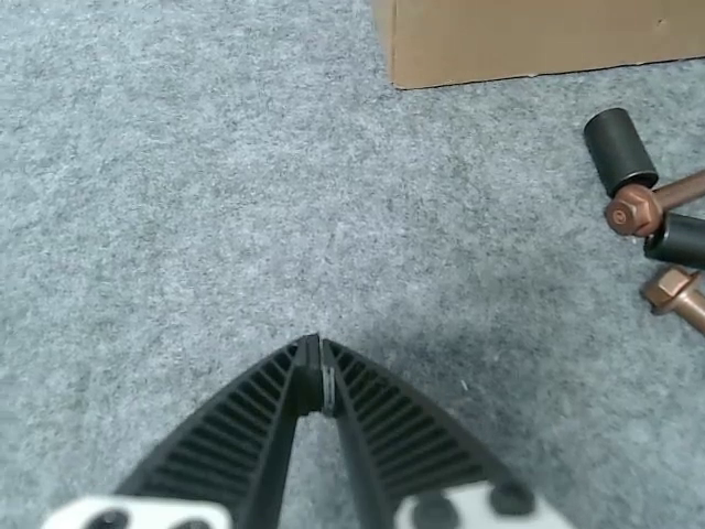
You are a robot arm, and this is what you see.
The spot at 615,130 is 16 millimeters above the work surface.
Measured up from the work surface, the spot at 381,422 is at 72 millimeters.
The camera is 174 millimeters above the work surface.
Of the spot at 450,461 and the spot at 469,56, the spot at 450,461 is higher.
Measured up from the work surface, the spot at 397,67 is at 17 millimeters.
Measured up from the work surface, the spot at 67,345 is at 0 millimeters.
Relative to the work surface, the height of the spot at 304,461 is 0 millimeters.
